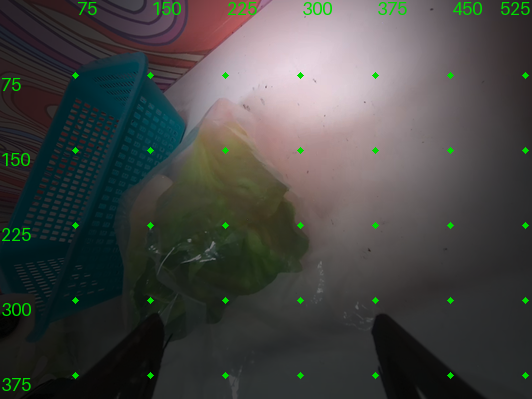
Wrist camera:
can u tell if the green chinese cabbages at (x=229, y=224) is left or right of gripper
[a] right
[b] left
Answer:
[b] left
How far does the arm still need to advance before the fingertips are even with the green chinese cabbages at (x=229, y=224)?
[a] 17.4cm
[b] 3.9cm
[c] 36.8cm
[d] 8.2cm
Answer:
[d] 8.2cm
